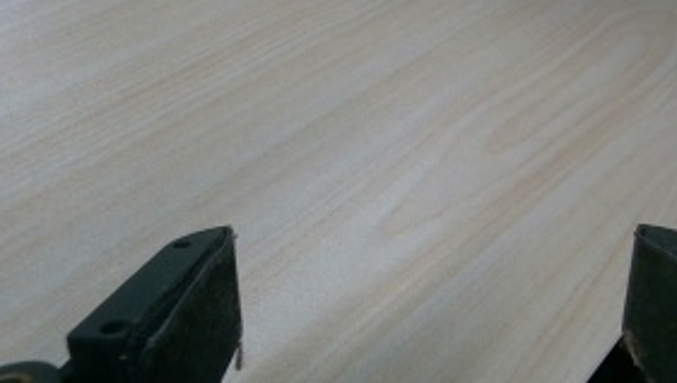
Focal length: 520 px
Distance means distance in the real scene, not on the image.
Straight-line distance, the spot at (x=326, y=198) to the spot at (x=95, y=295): 6.4 cm.
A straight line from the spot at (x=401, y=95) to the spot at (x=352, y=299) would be 7.7 cm long.
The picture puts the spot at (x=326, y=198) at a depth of 15.4 cm.
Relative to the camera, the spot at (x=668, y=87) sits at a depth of 20.0 cm.
